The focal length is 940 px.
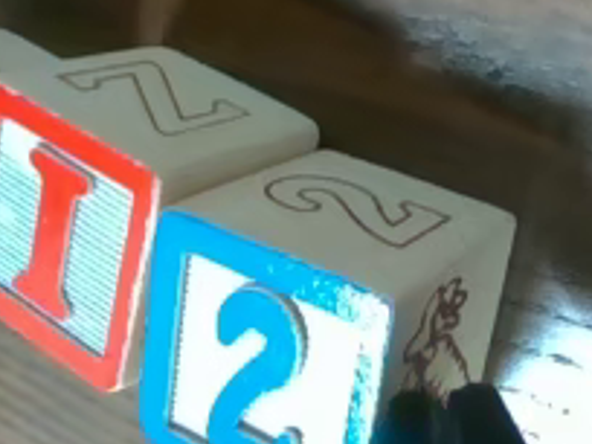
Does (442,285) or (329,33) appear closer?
(442,285)

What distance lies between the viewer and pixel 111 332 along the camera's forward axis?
112 mm

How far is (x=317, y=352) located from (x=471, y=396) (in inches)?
0.60

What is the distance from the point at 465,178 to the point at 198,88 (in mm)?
36

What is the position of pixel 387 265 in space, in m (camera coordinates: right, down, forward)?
(0.009, 0.004, 0.094)

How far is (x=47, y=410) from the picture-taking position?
17.5cm

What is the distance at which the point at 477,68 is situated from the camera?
0.358 feet

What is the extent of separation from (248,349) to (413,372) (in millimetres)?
17

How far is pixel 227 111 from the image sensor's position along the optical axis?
11.9 cm

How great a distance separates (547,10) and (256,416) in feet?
0.18

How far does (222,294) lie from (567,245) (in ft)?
0.13

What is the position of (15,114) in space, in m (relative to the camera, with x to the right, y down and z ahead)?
(-0.032, -0.013, 0.113)

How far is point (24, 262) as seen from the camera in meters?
0.12

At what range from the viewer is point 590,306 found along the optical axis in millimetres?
109

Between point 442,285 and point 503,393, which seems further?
point 503,393

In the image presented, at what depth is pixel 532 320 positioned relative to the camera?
11.4 cm

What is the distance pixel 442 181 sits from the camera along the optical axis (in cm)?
11.6

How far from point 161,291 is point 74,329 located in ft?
0.05

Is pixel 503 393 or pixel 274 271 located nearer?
pixel 274 271

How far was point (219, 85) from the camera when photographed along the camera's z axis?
126mm

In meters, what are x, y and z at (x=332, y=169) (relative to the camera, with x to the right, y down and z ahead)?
(0.005, -0.006, 0.114)
